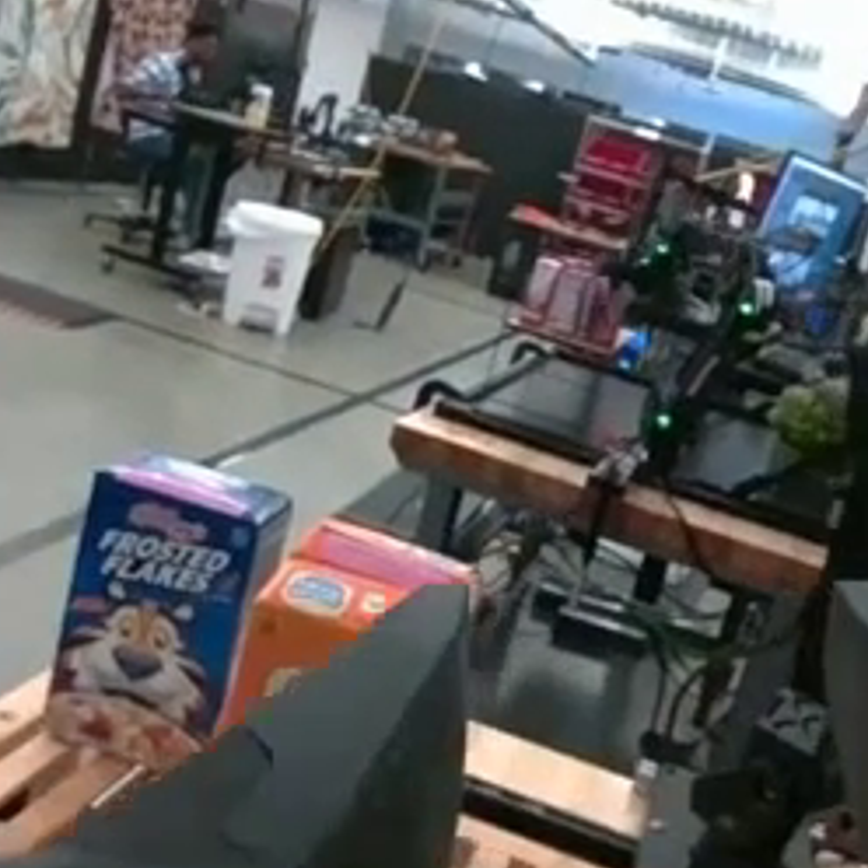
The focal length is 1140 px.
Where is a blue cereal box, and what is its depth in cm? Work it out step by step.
Location: (183, 533)
Opposite edges: (116, 753), (204, 465)
Size in the image = sqrt((204 - 116)^2 + (753 - 465)^2) = 301 px
Actual size: about 12.9 cm
Distance = focal length * actual size / size in the image = 1140 * 12.9 / 301 = 48.9 cm
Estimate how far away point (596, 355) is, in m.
2.234
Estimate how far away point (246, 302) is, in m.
5.642
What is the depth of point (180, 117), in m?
5.542
